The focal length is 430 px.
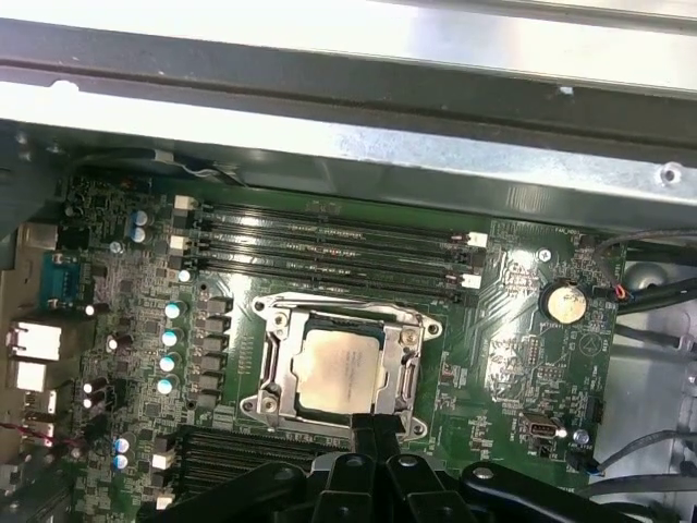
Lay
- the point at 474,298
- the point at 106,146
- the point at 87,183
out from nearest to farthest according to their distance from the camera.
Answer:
the point at 106,146, the point at 474,298, the point at 87,183

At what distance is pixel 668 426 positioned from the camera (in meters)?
0.25

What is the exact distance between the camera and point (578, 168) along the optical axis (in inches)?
3.19

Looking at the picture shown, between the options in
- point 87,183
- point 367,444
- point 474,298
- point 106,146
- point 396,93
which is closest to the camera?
point 396,93

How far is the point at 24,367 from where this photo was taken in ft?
0.70

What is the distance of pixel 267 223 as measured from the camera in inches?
9.19

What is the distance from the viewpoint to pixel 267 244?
0.23 meters

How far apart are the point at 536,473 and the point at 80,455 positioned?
252 millimetres

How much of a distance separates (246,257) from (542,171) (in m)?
0.18

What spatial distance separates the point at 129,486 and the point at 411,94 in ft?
0.87

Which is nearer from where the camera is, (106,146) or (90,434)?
(106,146)

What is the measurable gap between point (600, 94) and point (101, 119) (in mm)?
95

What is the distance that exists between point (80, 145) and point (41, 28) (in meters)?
0.11

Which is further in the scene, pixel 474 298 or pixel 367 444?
pixel 474 298

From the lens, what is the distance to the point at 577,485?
0.24 m

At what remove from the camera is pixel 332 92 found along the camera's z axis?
0.08 metres

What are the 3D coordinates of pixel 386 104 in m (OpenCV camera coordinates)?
(0.007, -0.031, 0.081)

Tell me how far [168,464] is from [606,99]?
0.804ft

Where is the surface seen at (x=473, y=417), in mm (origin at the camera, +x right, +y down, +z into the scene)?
(70, 83, 237)

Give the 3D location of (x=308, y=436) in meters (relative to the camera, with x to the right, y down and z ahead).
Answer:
(-0.021, 0.094, 0.239)

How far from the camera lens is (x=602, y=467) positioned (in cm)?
21.4

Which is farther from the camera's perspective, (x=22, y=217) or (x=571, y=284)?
(x=571, y=284)

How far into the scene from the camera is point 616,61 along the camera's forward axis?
24.3 centimetres
